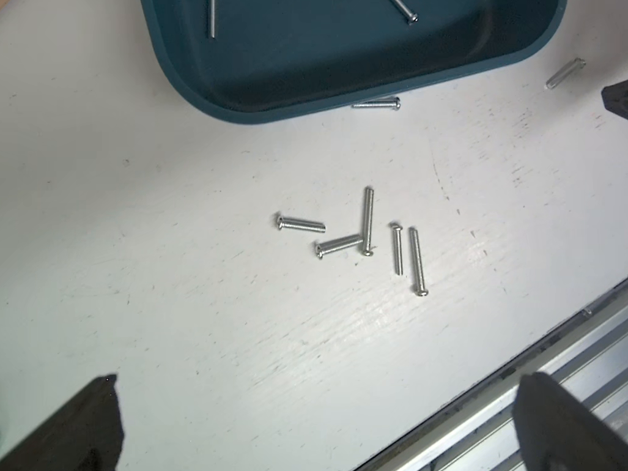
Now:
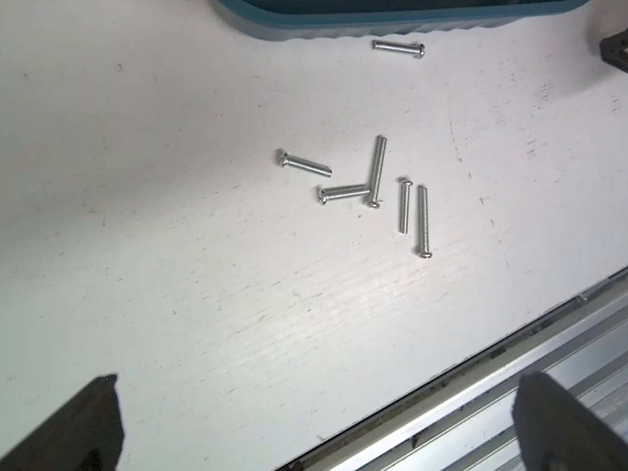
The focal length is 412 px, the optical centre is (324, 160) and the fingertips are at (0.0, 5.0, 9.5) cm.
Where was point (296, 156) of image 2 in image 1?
[291, 217]
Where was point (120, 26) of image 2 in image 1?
[122, 127]
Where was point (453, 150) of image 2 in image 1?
[439, 189]
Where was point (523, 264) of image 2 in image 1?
[520, 288]
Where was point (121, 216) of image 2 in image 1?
[142, 293]
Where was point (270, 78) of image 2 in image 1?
[260, 150]
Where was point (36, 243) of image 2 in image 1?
[73, 325]
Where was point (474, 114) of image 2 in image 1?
[456, 152]
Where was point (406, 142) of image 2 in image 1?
[393, 189]
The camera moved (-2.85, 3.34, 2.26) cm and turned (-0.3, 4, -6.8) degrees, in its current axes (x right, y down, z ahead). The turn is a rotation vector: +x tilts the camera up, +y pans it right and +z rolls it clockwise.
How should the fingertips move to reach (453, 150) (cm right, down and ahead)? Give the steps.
In image 1: (439, 189)
Lens distortion: small
With the camera's turn undone = (439, 189) rotated by (0.3, -4, 6.8) degrees = (405, 198)
Disparity in x = 405 − 453 = -48 px
Pixels from centre = 405 − 324 = 81 px
Depth = (focal length × move right − pixels from centre × move ahead) ÷ disparity = (412 × (-2.85) − 81 × 2.26) ÷ (-48) = (-1174.2 − 183.06) ÷ (-48) = -1357.26 ÷ (-48) = 28.3 cm
Right of the camera = (x − centre x) × depth ÷ focal length = (453 − 324) × 28.3 ÷ 412 = 8.9 cm
Down from the camera = (y − centre y) × depth ÷ focal length = (150 − 160) × 28.3 ÷ 412 = -0.7 cm
From the fingertips = (right, down, depth) − fingertips = (8.9, -0.7, 28.3) − (0.0, 5.0, 9.5) = (8.9, -5.7, 18.8) cm
Between the fingers? no
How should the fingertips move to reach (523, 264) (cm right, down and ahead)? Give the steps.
In image 1: (520, 288)
Lens distortion: small
With the camera's turn undone = (520, 288) rotated by (0.3, -4, 6.8) degrees = (470, 302)
Disparity in x = 470 − 523 = -53 px
Pixels from centre = 470 − 324 = 146 px
Depth = (focal length × move right − pixels from centre × move ahead) ÷ disparity = (412 × (-2.85) − 146 × 2.26) ÷ (-53) = (-1174.2 − 329.96) ÷ (-53) = -1504.16 ÷ (-53) = 28.4 cm
Right of the camera ≈ 13.7 cm
Down from the camera ≈ 6.7 cm
From the fingertips = (right, down, depth) − fingertips = (13.7, 6.7, 28.4) − (0.0, 5.0, 9.5) = (13.7, 1.7, 18.9) cm
Between the fingers? no
